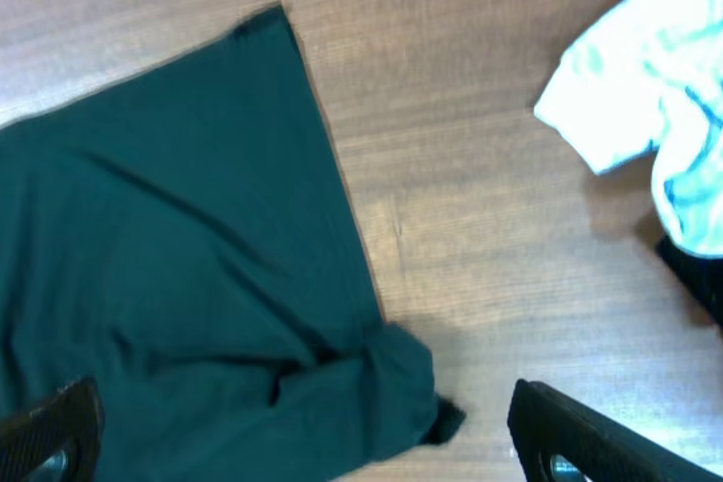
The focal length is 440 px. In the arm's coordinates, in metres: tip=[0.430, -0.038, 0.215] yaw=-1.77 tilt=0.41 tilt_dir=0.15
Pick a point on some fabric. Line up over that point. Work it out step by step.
Fabric: at (127, 248)
Going straight down, the gripper lands at: (362, 275)
Offset right in the image ~ -0.187 m
Offset up in the image ~ 0.016 m
Image right, in the arm's axes = (cos(yaw), sin(yaw)) = (cos(-1.77), sin(-1.77)) = (-0.198, -0.980)
Image up, in the arm's axes = (-sin(yaw), cos(yaw)) = (0.980, -0.198)
Move = offset right * image right + offset up * image up = -0.187 * (-0.198, -0.980) + 0.016 * (0.980, -0.198) = (0.053, 0.180) m
Goal = tip + move = (0.430, -0.038) + (0.053, 0.180) = (0.483, 0.142) m
Distance to move = sqrt(0.053**2 + 0.180**2) = 0.188 m
Lined up before moving (within 0.02 m)? 0.188 >= 0.02, so no
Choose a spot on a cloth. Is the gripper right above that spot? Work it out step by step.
Cloth: at (648, 81)
Going straight down, the gripper lands at: (362, 275)
Offset right in the image ~ 0.161 m
Offset up in the image ~ 0.119 m
Image right, in the arm's axes = (cos(yaw), sin(yaw)) = (cos(-1.77), sin(-1.77)) = (-0.198, -0.980)
Image up, in the arm's axes = (-sin(yaw), cos(yaw)) = (0.980, -0.198)
Move = offset right * image right + offset up * image up = 0.161 * (-0.198, -0.980) + 0.119 * (0.980, -0.198) = (0.085, -0.181) m
Goal = tip + move = (0.430, -0.038) + (0.085, -0.181) = (0.515, -0.219) m
Distance to move = sqrt(0.085**2 + (-0.181)**2) = 0.200 m
Lined up (within 0.02 m)? 0.200 >= 0.02, so no
